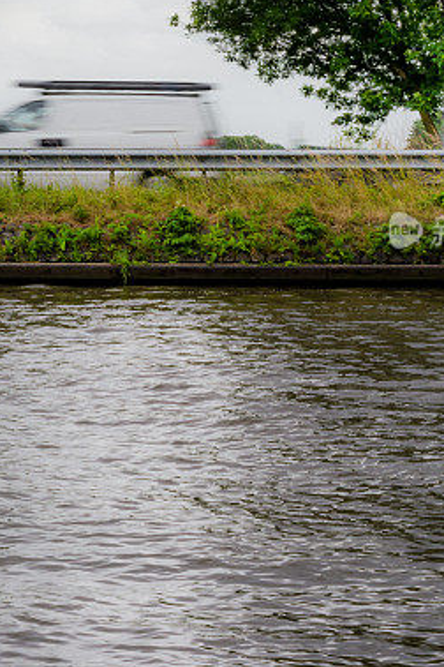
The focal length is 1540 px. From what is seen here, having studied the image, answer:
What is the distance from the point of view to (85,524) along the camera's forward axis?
6.60m

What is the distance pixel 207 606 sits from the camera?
216 inches

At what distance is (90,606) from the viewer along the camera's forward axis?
5.43m

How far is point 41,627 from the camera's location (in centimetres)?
521

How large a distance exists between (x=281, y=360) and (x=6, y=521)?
5.30 meters

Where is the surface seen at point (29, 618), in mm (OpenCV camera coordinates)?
(-657, 965, 5305)

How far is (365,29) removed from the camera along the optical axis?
157ft

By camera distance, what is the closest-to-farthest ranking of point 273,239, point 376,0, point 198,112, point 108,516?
point 108,516, point 273,239, point 198,112, point 376,0

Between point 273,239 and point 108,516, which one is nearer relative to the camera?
point 108,516

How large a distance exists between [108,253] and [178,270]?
1235 mm

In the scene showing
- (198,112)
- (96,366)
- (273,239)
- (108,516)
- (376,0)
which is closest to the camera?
(108,516)

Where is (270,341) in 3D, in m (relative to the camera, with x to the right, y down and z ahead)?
(0.41, 0.06, 13.03)

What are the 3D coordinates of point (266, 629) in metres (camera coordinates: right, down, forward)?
(0.15, 0.99, 5.27)

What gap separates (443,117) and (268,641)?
4327cm

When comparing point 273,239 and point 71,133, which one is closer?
point 273,239

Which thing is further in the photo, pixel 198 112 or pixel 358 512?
pixel 198 112

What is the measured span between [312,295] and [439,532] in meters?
10.7

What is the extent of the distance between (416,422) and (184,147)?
14.8 m

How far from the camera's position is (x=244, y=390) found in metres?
10.3

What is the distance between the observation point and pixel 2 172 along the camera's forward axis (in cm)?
2320

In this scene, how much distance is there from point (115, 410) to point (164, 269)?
9.70 metres

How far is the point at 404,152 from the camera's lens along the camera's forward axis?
72.8 feet

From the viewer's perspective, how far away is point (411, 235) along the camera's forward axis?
19.9 meters
